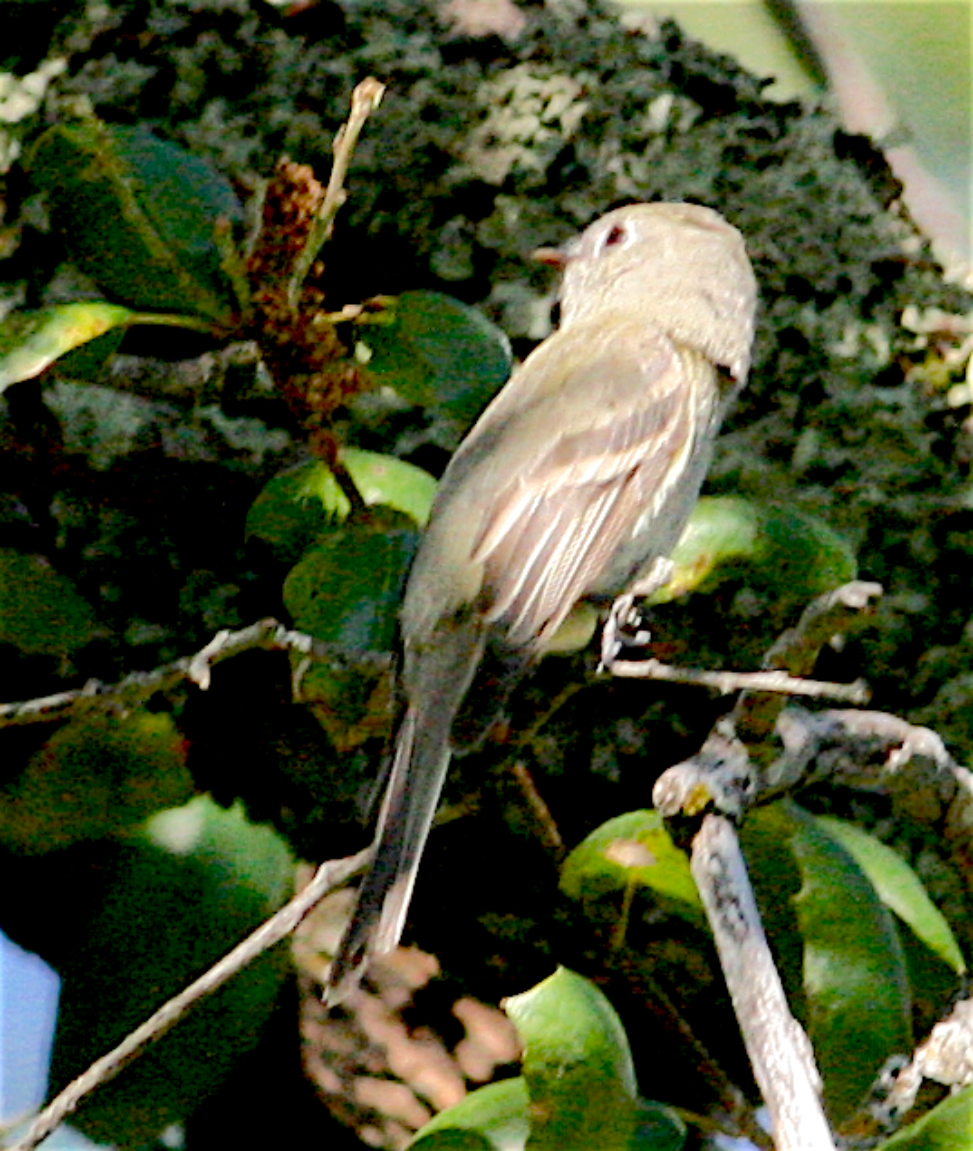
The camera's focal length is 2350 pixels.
Operator: Which is bigger in real life, the small gray bird seen at column 560, row 497 or the bare branch seen at column 741, row 680?
Robot: small gray bird
Operator: What depth would a depth sensor at the camera report for the small gray bird seen at column 560, row 497? In mm, please. Number only.
Robot: 360
